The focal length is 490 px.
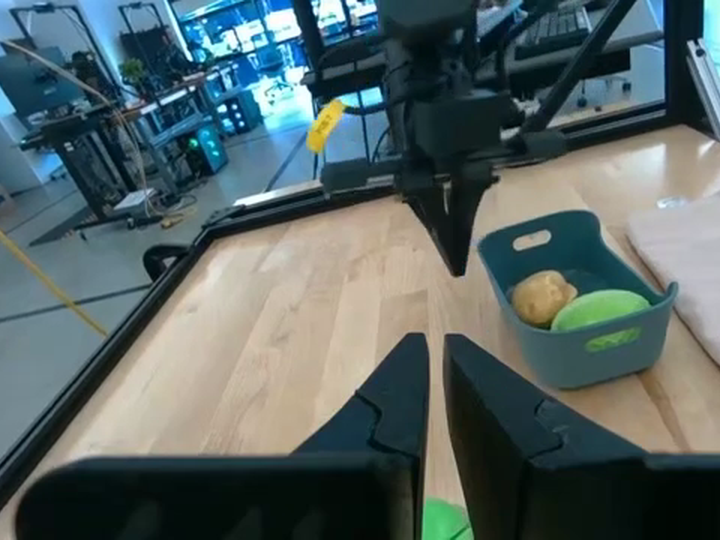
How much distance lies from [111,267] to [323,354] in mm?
3389

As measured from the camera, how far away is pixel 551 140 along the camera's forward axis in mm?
344

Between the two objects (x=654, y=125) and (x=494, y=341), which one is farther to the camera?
(x=654, y=125)

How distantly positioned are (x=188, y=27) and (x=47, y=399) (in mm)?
3343

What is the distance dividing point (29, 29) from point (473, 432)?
5.11 meters

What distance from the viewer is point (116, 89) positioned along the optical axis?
3766 millimetres

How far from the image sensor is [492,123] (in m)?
0.30

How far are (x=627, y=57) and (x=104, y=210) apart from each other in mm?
4011

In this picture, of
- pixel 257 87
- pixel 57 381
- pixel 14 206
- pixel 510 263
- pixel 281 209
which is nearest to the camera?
pixel 510 263

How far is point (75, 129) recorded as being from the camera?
3.67 m

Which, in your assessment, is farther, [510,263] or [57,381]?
[57,381]

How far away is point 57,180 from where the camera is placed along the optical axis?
5445 millimetres

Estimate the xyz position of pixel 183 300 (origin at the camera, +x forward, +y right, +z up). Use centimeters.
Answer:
(64.0, -22.5, -4.0)

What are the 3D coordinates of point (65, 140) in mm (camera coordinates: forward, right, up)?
(3683, -2141, 946)

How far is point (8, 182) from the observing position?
5196 millimetres

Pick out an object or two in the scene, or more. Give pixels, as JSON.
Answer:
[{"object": "green ball", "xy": [446, 524]}]

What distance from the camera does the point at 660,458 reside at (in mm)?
34

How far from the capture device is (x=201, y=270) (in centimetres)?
70.9
